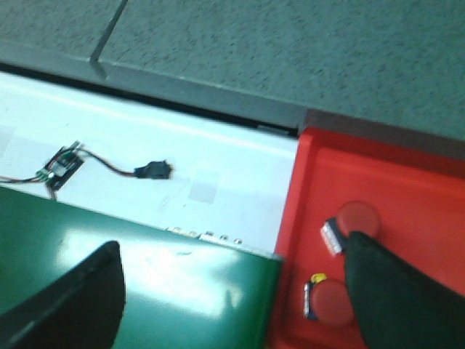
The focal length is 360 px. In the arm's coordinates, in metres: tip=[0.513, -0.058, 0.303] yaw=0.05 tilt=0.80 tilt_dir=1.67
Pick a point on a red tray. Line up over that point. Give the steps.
Red tray: at (414, 181)
Where the gripper would land: (254, 308)
Error right in the image ≈ 0.184 m
Error up in the image ≈ 0.132 m
Image right, in the arm's axes = (cos(yaw), sin(yaw)) = (cos(0.05), sin(0.05)) = (0.999, 0.050)
Image up, in the arm's axes = (-sin(yaw), cos(yaw)) = (-0.050, 0.999)
Move = error right × image right + error up × image up = 0.184 × (0.999, 0.050) + 0.132 × (-0.050, 0.999) = (0.177, 0.141) m
Target = tip + move = (0.513, -0.058) + (0.177, 0.141) = (0.690, 0.083) m
Distance to move = √(0.177² + 0.141²) = 0.226 m
Lined up to begin with (within 0.02 m)? 0.226 ≥ 0.02, so no
